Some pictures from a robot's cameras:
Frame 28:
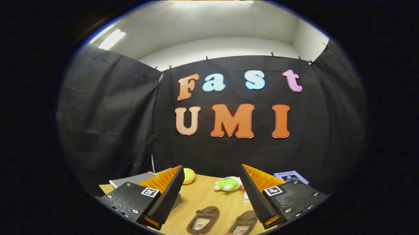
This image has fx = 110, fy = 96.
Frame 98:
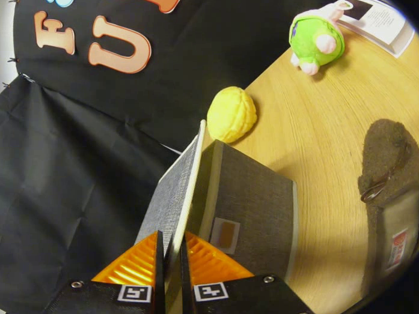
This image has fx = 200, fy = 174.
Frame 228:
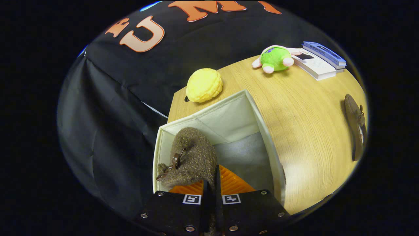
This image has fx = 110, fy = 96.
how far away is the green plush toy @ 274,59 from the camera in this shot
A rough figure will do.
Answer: I'd estimate 0.26 meters.
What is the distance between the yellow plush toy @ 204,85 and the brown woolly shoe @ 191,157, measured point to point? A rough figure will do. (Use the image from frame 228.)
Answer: ~0.31 meters
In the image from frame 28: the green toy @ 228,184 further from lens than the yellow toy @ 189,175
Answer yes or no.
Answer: no
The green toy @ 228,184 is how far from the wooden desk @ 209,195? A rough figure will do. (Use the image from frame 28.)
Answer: approx 0.14 meters
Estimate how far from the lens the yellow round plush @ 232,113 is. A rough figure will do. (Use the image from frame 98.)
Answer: The yellow round plush @ 232,113 sits about 0.48 meters away.
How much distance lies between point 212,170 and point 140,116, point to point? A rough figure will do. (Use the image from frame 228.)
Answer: 0.73 meters
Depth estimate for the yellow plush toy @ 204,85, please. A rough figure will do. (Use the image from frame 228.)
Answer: Around 0.36 meters.
